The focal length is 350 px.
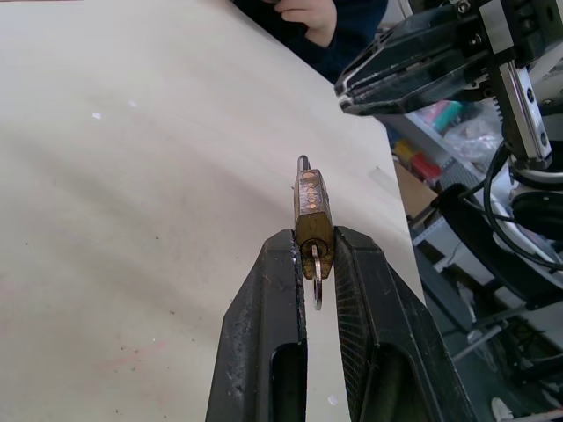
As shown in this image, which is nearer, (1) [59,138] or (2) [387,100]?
(2) [387,100]

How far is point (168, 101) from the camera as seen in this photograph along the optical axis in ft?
0.820

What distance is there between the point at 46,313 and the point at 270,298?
9.3 cm

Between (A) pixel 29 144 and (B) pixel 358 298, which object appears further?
(A) pixel 29 144

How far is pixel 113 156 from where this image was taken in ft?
0.595

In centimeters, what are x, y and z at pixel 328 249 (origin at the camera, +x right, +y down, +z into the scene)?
(1.3, 1.0, 9.6)

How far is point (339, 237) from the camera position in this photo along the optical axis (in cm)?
9.0

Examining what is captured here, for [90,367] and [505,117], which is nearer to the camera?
[90,367]

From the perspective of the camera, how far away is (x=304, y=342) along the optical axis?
61mm

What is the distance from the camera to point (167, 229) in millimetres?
173

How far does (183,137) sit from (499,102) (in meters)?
0.181

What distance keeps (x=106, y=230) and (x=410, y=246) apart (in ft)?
0.978

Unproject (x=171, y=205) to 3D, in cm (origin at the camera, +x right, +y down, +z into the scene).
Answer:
(-5.8, -0.4, 18.6)

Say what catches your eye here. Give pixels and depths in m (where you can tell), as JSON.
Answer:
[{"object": "brass padlock", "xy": [314, 212], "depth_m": 0.097}, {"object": "small silvery ring", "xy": [317, 294]}]

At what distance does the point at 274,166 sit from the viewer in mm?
288

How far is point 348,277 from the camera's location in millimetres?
75

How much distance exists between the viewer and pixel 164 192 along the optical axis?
18.8 cm

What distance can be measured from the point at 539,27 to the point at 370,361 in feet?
0.461
